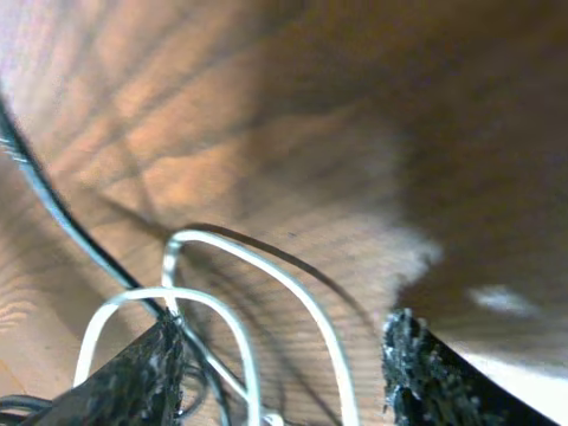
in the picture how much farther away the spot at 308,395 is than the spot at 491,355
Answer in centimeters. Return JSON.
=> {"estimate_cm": 5.2}
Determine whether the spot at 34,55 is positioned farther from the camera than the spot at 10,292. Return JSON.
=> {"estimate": false}
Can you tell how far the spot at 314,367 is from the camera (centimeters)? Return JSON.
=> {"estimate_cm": 12.8}
